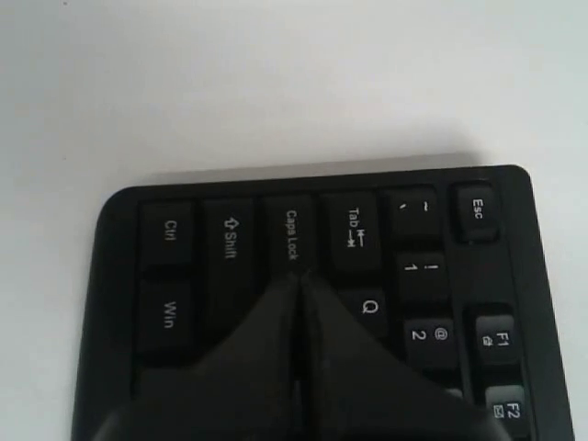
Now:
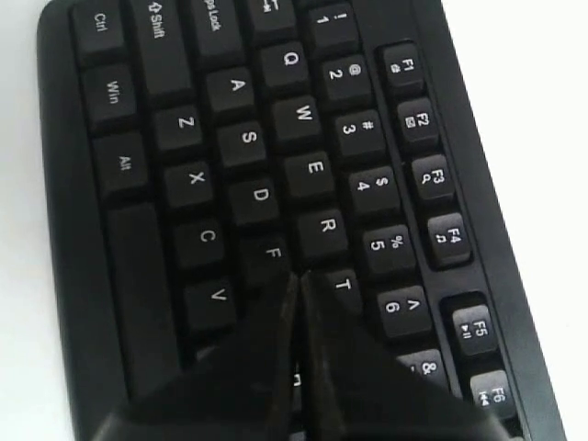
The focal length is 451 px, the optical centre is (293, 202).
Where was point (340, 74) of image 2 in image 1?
[423, 336]
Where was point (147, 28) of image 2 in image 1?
[219, 246]
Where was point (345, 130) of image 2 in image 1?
hidden
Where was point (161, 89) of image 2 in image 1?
[222, 320]
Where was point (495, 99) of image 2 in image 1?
[586, 365]
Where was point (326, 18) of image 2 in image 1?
[414, 266]
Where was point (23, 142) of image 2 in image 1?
[61, 333]
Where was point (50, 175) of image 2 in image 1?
[84, 396]
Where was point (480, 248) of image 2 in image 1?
out of view
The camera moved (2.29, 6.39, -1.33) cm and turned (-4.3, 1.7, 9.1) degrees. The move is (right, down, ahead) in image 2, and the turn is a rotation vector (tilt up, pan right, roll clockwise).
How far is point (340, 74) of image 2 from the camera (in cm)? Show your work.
Match in image 1: (423, 336)
Lens distortion: small
Without the rotation = (423, 336) rotated by (4.3, -1.7, -9.1) degrees = (423, 279)
Shift in y = 279 − 74 = 205 px
Pixels from centre = 279 − 202 = 77 px
Depth = (focal length × move down − pixels from centre × move ahead) / shift = (451 × 6.39 − 77 × (-1.33)) / 205 = (2881.89 − (-102.41)) / 205 = 2984.3 / 205 = 14.6 cm
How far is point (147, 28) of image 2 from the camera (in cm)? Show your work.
Match in image 1: (219, 246)
Lens distortion: small
Without the rotation = (219, 246) rotated by (4.3, -1.7, -9.1) degrees = (211, 224)
Shift in y = 224 − 28 = 196 px
Pixels from centre = 224 − 202 = 22 px
Depth = (focal length × move down − pixels from centre × move ahead) / shift = (451 × 6.39 − 22 × (-1.33)) / 196 = (2881.89 − (-29.26)) / 196 = 2911.15 / 196 = 14.9 cm
